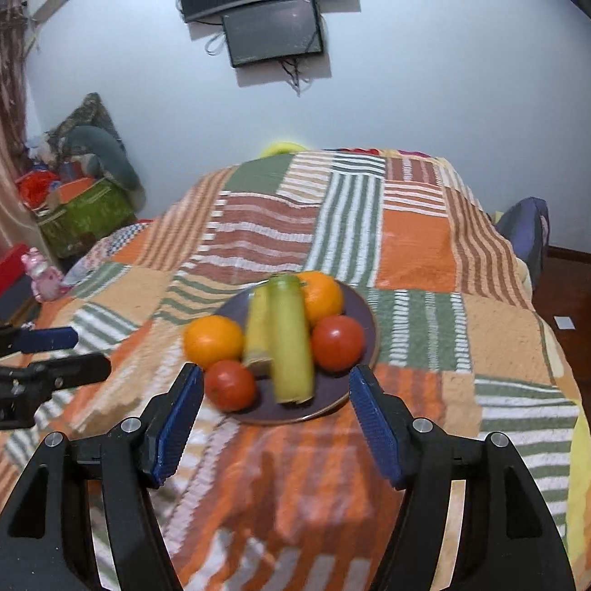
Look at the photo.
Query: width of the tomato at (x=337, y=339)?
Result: approximately 1.8 in
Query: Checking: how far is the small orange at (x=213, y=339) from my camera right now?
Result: approximately 10.1 in
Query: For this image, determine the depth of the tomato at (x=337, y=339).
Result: approximately 9.0 in
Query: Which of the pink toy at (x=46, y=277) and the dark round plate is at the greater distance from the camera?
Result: the pink toy
